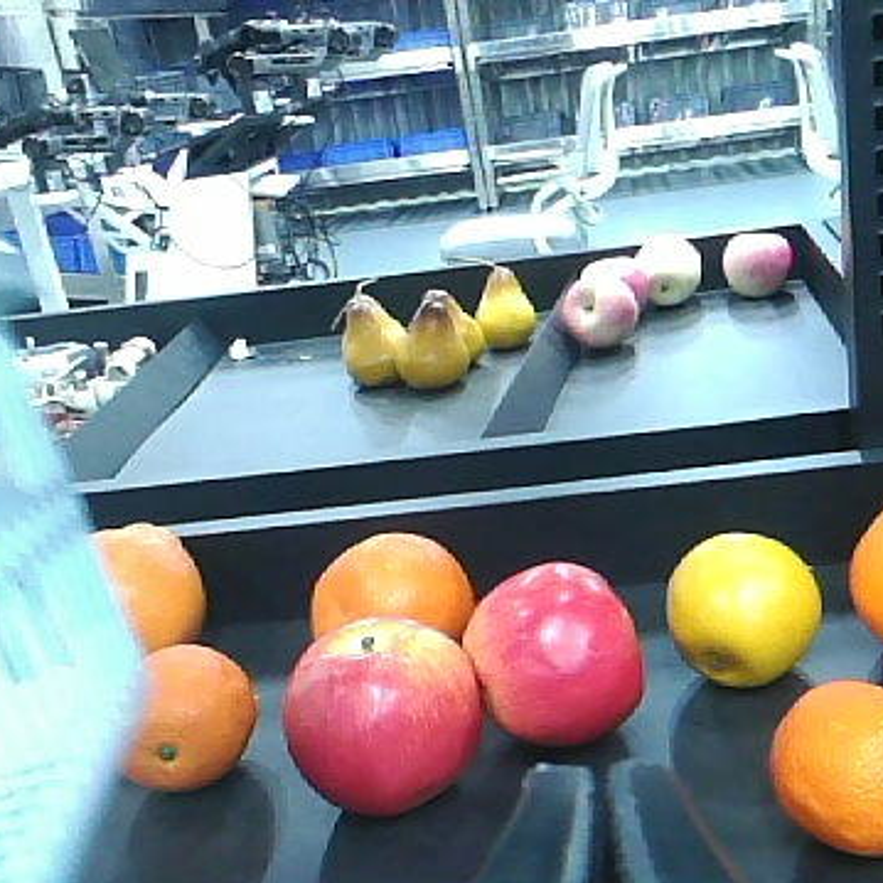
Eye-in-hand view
**Question:** As a diptych made by cutting this image in two, which panel omits the lemon, right or left?
Options: right | left
**Answer:** left

**Question:** Of the right or left border of the picture, which does the lemon sit nearer to?
Options: left | right
**Answer:** right

